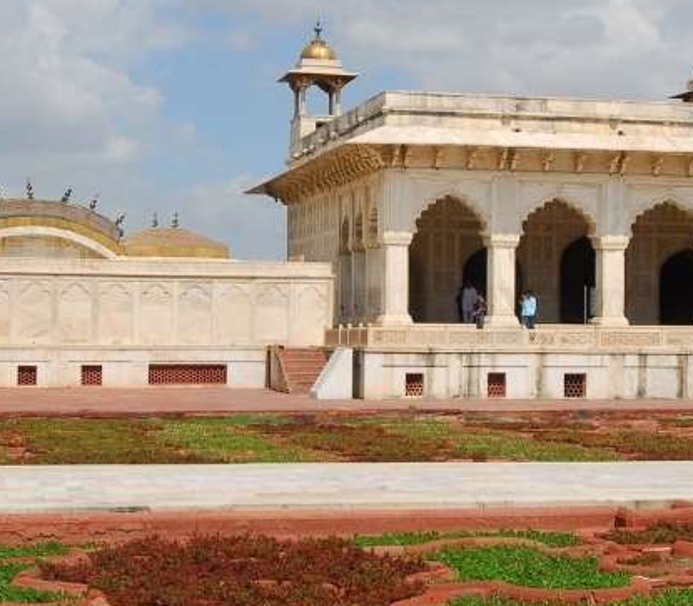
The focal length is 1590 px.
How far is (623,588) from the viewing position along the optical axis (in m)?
8.15

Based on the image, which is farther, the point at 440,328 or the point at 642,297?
the point at 642,297

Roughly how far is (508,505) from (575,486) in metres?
1.22

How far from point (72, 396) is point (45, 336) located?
3767 millimetres

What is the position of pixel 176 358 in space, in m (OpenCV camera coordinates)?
(-3.24, 1.05, 30.34)

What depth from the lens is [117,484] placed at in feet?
37.5

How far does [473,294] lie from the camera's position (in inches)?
1290

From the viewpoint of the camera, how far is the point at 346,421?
2168 cm

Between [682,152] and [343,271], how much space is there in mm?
7987

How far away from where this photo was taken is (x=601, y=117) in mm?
31408

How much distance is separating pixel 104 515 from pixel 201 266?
2109 cm

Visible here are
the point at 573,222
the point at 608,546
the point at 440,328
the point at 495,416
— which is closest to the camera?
the point at 608,546

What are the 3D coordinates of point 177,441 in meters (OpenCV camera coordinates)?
(-1.81, 1.48, 17.09)

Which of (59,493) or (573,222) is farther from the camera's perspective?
(573,222)

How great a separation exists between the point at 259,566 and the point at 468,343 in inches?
791

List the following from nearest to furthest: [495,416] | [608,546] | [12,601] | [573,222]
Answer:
[12,601], [608,546], [495,416], [573,222]

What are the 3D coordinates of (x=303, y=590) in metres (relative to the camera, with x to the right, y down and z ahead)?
(-0.22, 1.44, 7.99)

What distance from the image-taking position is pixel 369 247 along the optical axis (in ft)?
102

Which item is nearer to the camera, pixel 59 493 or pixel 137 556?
pixel 137 556

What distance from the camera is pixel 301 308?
31.3 meters

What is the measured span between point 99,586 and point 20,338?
22.5 meters

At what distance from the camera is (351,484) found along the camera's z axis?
1165 centimetres

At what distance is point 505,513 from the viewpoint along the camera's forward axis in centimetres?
1051
